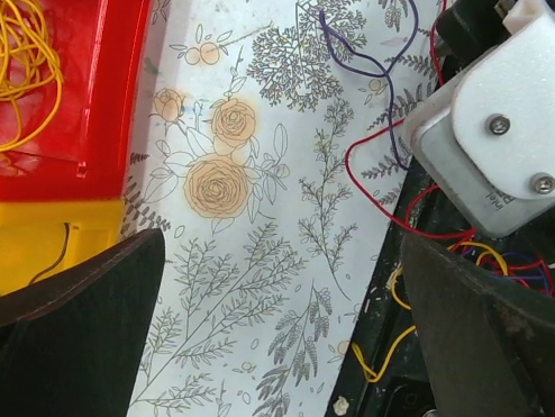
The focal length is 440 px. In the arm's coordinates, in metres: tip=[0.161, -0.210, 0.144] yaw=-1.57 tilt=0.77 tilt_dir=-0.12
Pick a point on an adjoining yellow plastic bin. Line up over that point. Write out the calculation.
Adjoining yellow plastic bin: at (7, 245)
Going straight down, the gripper lands at: (260, 193)
Error right in the picture: about -0.150 m
Error up in the picture: about -0.030 m
Picture right, in the arm's axes = (cos(yaw), sin(yaw)) = (cos(-1.57), sin(-1.57)) = (0.001, -1.000)
Picture up, in the arm's axes = (-sin(yaw), cos(yaw)) = (1.000, 0.001)
Move = error right * picture right + error up * picture up = -0.150 * (0.001, -1.000) + (-0.030) * (1.000, 0.001) = (-0.030, 0.150) m
Goal = tip + move = (0.161, -0.210) + (-0.030, 0.150) = (0.131, -0.060) m
Length of the move = sqrt((-0.030)^2 + 0.150^2) = 0.153 m
Lined up before moving (within 0.02 m)? 0.153 >= 0.02, so no
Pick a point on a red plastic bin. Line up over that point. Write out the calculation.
Red plastic bin: at (49, 166)
Going straight down, the gripper lands at: (260, 193)
Error right in the picture: about -0.111 m
Error up in the picture: about 0.019 m
Picture right, in the arm's axes = (cos(yaw), sin(yaw)) = (cos(-1.57), sin(-1.57)) = (0.001, -1.000)
Picture up, in the arm's axes = (-sin(yaw), cos(yaw)) = (1.000, 0.001)
Move = error right * picture right + error up * picture up = -0.111 * (0.001, -1.000) + 0.019 * (1.000, 0.001) = (0.019, 0.111) m
Goal = tip + move = (0.161, -0.210) + (0.019, 0.111) = (0.180, -0.099) m
Length of the move = sqrt(0.019^2 + 0.111^2) = 0.113 m
Lined up before moving (within 0.02 m)? 0.113 >= 0.02, so no
